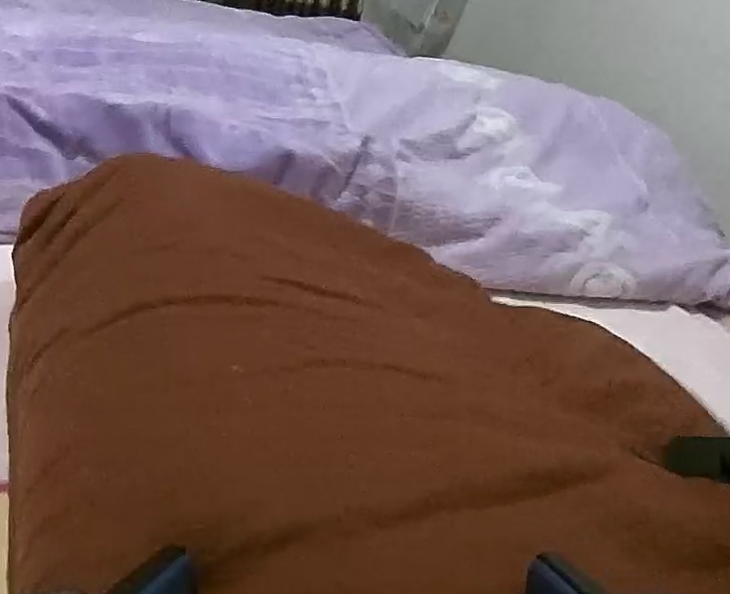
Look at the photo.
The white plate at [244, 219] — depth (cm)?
Not visible

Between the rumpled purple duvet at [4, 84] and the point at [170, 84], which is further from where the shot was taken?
point at [170, 84]

